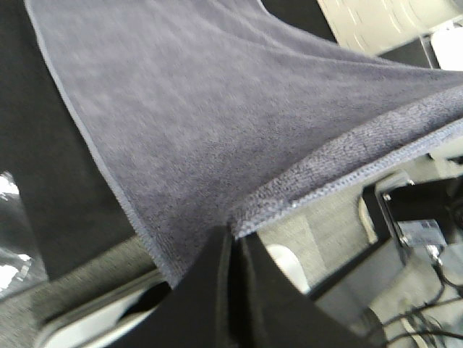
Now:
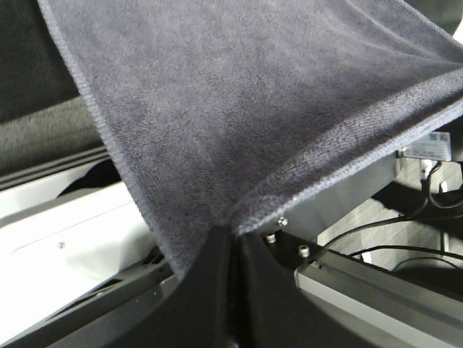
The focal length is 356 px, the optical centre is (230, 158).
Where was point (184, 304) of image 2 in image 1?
on the gripper
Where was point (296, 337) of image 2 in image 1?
on the gripper
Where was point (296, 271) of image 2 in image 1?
out of view
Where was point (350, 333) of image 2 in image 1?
on the gripper
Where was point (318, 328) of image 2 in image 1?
on the gripper
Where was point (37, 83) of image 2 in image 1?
[96, 240]
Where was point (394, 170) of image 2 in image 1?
[404, 261]
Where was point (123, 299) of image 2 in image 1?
out of view
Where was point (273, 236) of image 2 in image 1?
hidden
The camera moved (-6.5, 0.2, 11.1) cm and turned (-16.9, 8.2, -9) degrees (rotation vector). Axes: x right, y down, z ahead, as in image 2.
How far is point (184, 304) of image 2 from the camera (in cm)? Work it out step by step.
In image 1: it moves with the camera, so can't triangulate
Estimated depth ≈ 7.3 cm
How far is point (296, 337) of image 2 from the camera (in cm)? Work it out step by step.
In image 1: it moves with the camera, so can't triangulate
Estimated depth ≈ 6.1 cm
